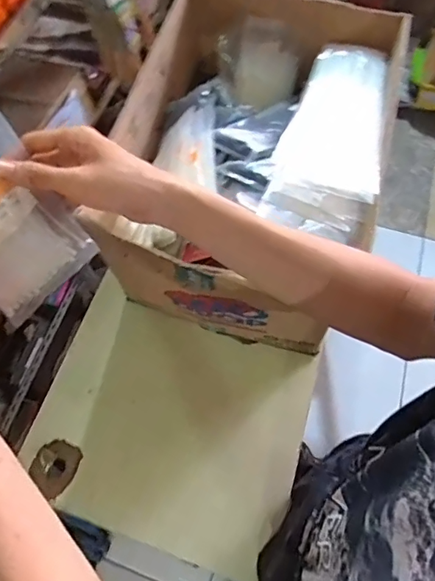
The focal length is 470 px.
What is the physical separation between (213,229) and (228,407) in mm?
415

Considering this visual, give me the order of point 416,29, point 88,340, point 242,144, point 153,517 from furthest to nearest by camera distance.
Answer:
point 416,29, point 88,340, point 153,517, point 242,144

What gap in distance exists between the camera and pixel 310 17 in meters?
0.68

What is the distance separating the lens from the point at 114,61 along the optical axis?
851 millimetres

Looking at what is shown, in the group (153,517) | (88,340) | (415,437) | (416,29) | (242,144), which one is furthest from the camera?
(416,29)

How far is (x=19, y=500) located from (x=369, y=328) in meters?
0.29

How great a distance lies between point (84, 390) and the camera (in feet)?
2.49

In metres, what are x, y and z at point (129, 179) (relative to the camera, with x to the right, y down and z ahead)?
(-0.068, -0.086, 0.353)

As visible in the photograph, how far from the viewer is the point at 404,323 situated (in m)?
0.41

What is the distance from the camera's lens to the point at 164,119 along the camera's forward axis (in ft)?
2.29

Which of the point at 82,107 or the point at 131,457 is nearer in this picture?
the point at 131,457

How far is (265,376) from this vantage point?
2.470 feet

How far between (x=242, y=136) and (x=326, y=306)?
0.30m

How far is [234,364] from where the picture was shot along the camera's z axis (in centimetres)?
75.9

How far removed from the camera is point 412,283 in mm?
396

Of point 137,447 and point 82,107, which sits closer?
point 137,447

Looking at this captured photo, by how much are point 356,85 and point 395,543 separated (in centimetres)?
58.5

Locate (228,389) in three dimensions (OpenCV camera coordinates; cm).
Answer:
(1.7, 14.3, 74.5)

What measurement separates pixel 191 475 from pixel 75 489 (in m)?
0.16

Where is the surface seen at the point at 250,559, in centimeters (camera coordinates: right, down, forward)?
(4.4, 34.6, 68.1)

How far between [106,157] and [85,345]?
0.47 meters

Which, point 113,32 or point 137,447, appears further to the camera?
point 113,32

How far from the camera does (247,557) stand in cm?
68.1
